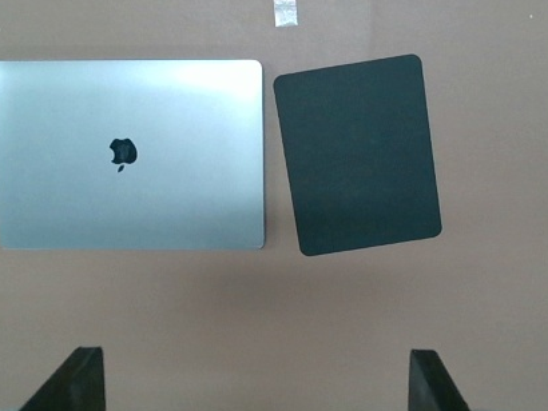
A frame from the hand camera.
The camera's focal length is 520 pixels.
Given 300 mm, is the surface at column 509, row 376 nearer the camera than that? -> no
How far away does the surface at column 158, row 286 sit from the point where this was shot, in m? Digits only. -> 0.62
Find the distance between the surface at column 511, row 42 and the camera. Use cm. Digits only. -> 54
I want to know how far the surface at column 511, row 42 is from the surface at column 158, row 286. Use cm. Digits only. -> 48
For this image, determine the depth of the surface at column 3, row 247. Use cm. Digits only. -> 61
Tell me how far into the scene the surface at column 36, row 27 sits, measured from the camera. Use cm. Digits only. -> 56
